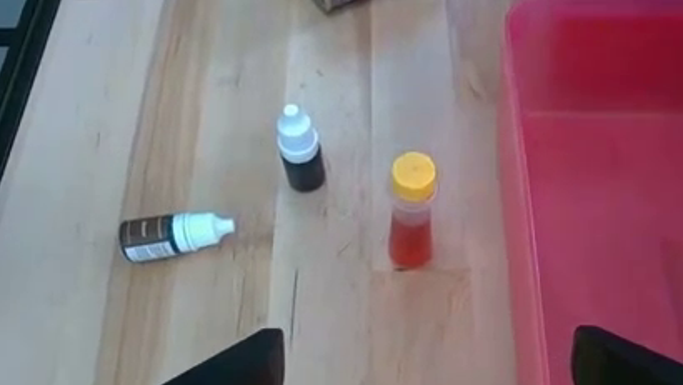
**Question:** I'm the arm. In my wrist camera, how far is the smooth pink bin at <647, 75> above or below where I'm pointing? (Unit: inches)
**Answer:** up 1.9

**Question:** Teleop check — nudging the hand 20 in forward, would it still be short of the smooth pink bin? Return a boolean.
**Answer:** False

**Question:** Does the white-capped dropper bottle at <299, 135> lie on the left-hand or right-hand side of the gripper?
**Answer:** left

